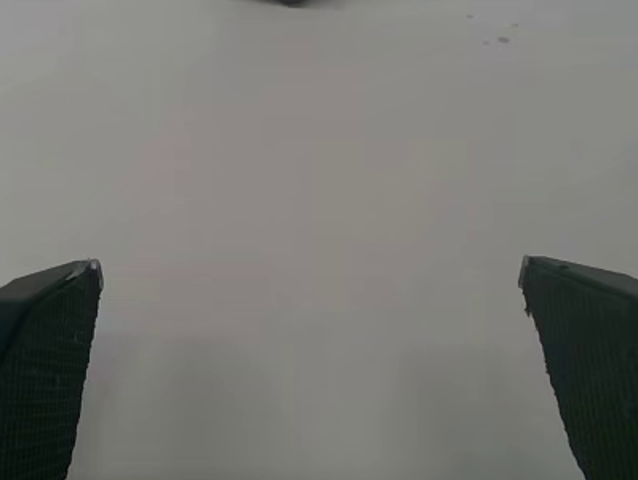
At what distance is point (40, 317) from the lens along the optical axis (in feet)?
0.24

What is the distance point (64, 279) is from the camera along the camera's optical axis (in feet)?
0.28

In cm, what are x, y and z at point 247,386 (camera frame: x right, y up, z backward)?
(-1.5, -2.9, -12.7)

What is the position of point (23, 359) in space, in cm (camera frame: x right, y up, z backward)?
(-3.3, -1.3, -6.9)

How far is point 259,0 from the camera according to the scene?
9.66 inches

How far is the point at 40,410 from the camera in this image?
7.3 cm

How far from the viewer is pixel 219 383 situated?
0.12 meters

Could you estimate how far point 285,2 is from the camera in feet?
0.79

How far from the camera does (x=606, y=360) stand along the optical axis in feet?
0.27

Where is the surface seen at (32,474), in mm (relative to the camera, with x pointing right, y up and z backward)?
(-32, -27, -70)

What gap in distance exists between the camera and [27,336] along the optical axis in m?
0.07

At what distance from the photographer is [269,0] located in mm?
246
